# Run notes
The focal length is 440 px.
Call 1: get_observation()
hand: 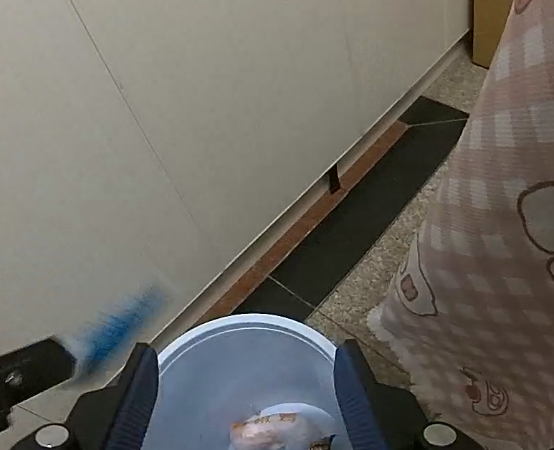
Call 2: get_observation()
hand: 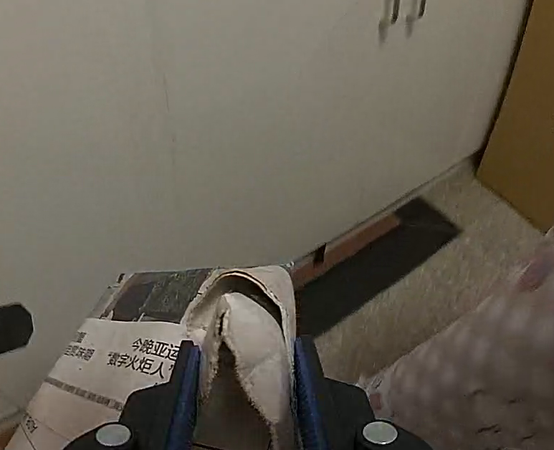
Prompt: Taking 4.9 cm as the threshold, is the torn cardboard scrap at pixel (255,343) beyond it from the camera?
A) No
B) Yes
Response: B) Yes

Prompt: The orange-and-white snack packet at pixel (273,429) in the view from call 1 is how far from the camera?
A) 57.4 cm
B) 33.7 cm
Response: A) 57.4 cm

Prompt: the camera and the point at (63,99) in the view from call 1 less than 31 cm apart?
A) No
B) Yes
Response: A) No

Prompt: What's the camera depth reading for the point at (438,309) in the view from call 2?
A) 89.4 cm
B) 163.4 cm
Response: A) 89.4 cm

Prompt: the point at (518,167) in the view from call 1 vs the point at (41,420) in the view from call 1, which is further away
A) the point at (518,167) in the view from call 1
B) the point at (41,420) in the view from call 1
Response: B) the point at (41,420) in the view from call 1

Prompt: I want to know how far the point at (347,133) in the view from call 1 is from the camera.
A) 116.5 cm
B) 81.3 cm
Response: B) 81.3 cm

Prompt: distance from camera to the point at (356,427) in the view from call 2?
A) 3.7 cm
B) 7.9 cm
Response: B) 7.9 cm

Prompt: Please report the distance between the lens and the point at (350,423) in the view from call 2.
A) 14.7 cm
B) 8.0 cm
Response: B) 8.0 cm

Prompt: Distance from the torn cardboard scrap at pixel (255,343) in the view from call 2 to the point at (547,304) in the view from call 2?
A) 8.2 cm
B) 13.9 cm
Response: B) 13.9 cm

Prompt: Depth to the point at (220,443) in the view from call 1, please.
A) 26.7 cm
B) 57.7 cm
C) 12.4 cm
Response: B) 57.7 cm

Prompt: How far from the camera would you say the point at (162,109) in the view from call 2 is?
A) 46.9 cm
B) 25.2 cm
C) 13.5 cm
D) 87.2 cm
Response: A) 46.9 cm

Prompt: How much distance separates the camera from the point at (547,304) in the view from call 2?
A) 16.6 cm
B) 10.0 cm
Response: A) 16.6 cm

